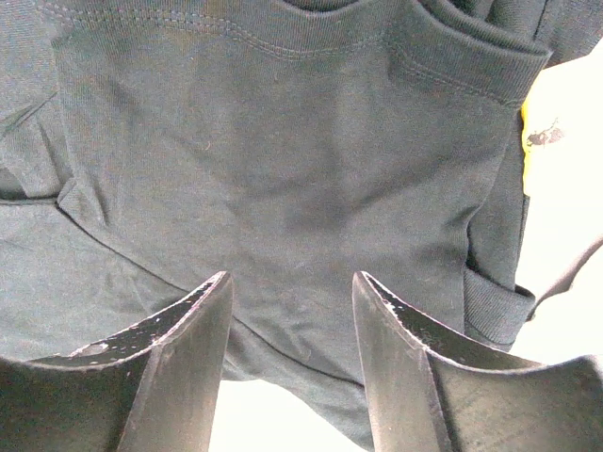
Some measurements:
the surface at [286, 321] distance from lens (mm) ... 188
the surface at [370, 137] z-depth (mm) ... 145
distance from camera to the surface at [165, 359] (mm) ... 72
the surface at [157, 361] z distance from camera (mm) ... 69
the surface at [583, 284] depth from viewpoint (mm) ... 181
